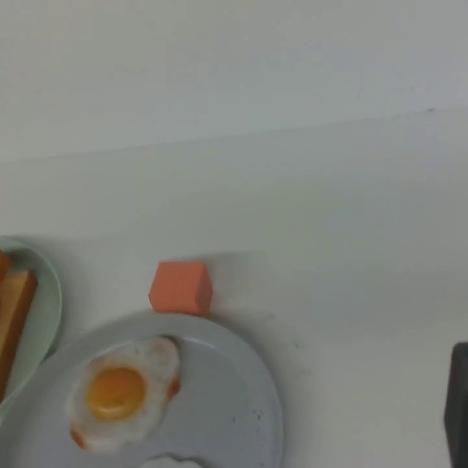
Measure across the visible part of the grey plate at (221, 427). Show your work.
Real span: about 17.1 cm
Opposite edges: (23, 389), (275, 389)
Apparent span = 275 - 23 = 252 px
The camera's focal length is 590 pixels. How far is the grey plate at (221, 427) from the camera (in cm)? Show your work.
Depth = focal length * real span / apparent span = 590 * 17.1 / 252 = 40.0 cm
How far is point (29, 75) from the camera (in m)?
0.52
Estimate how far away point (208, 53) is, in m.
0.51
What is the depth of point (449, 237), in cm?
45.7
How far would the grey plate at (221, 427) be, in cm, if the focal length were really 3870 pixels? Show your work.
Depth = focal length * real span / apparent span = 3870 * 17.1 / 252 = 262.6 cm
